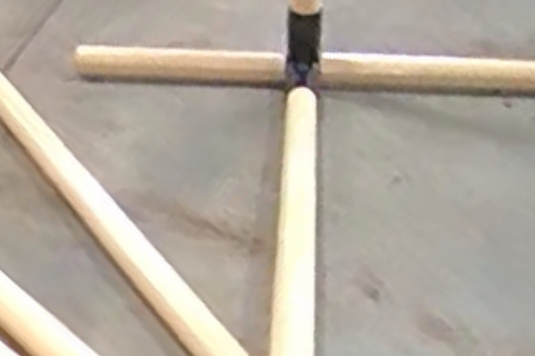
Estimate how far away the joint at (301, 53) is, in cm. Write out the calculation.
Opposite edges: (304, 13), (301, 86)
Physical size ≈ 6.8 cm
Size in the image = √((304 - 301)² + (86 - 13)²) = 73 px
Focal length ≈ 990 px
Depth = focal length × physical size / size in the image = 990 × 6.8 / 73 = 92.2 cm
